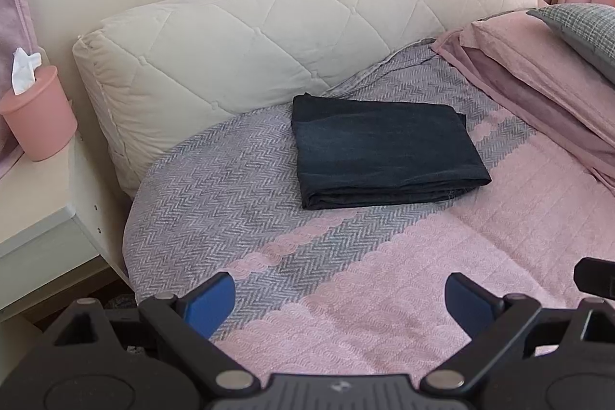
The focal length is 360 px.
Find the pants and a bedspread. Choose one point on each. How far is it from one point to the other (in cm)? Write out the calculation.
Pants: pixel (384, 152), depth ≈ 61.3 cm
Bedspread: pixel (519, 221), depth ≈ 56.5 cm
Gap in the image plane ≈ 26.0 cm
Depth gap = 61.3 - 56.5 = 4.8 cm
Total distance = √(gap in the image plane² + depth gap²) = √(26.0² + 4.8²) = 26.4 cm
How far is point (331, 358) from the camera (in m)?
0.406
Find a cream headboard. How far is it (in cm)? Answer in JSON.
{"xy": [278, 29], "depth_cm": 64.7}
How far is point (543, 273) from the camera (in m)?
0.504
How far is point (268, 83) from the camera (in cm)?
68.2
